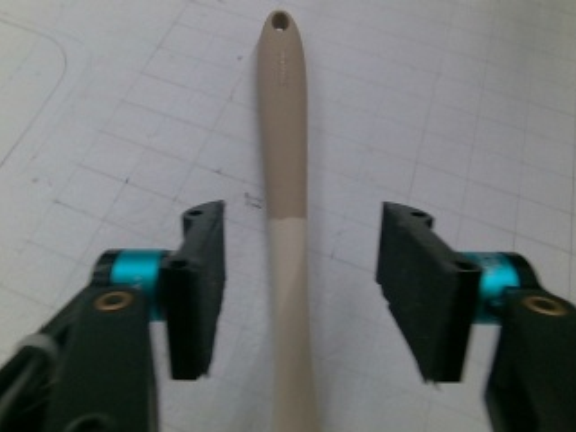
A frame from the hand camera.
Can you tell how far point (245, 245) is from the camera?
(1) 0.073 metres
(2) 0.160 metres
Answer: (2) 0.160 metres
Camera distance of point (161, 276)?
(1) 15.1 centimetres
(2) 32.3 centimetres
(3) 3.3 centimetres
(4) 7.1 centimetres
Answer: (4) 7.1 centimetres
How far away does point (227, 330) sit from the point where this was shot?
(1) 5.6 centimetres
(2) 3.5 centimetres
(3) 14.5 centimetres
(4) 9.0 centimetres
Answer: (3) 14.5 centimetres
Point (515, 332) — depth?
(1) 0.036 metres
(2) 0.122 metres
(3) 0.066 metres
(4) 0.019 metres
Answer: (3) 0.066 metres
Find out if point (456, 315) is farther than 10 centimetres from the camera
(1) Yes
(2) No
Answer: (2) No
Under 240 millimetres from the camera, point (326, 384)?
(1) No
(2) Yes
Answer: (2) Yes
